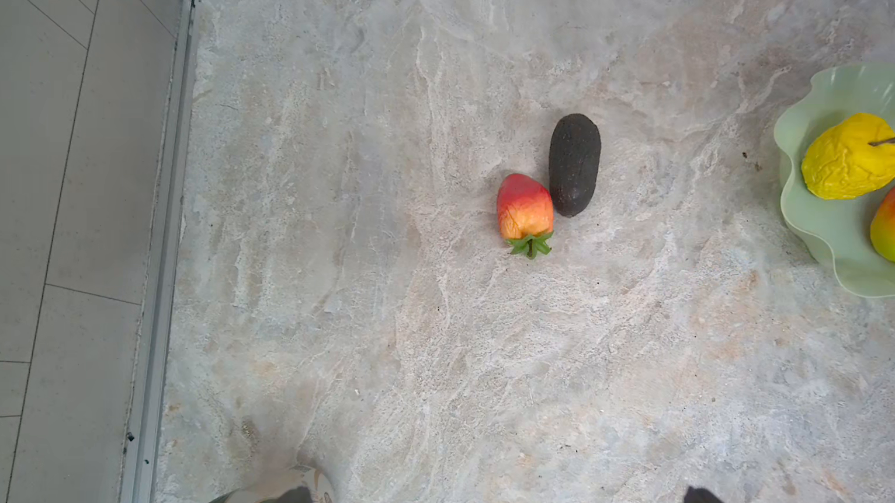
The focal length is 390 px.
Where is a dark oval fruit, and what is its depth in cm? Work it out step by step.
Pixel: (576, 139)
Edge pixels: (566, 216), (580, 114)
Size in the image = √((580 − 566)² + (216 − 114)²) = 103 px
Actual size ≈ 9.4 cm
Depth = focal length × actual size ÷ size in the image = 390 × 9.4 ÷ 103 = 35.6 cm
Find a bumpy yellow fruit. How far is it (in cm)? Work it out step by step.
Pixel: (856, 156)
Edge pixels: (832, 127), (869, 192)
Size in the image = √((869 − 832)² + (192 − 127)²) = 75 px
Actual size ≈ 7.0 cm
Depth = focal length × actual size ÷ size in the image = 390 × 7.0 ÷ 75 = 36.4 cm
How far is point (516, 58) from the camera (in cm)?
42.4
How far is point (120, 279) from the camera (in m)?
0.36
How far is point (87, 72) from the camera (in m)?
0.34
